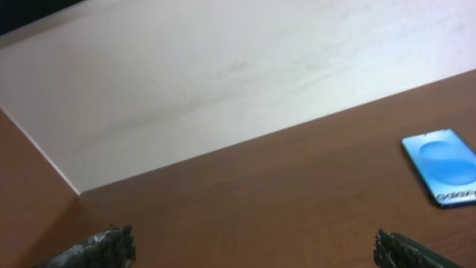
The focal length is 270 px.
Estimate the straight-line distance from the gripper tips to the phone. Approx. 347 mm
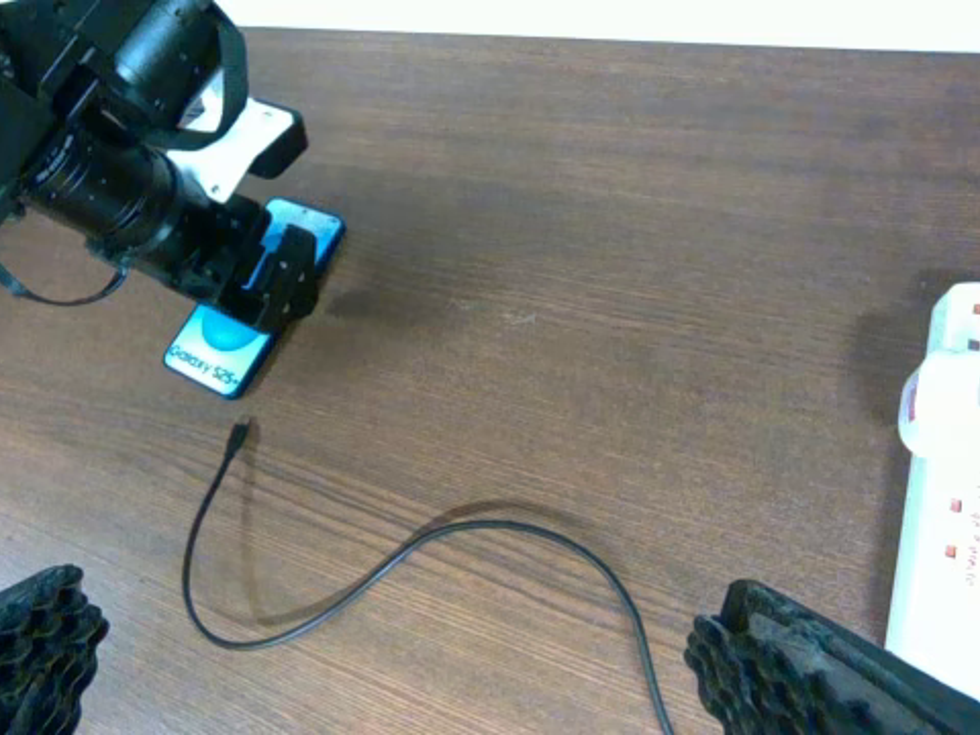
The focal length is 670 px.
Estimate the straight-line distance from the gripper tips to the phone. Approx. 408 mm
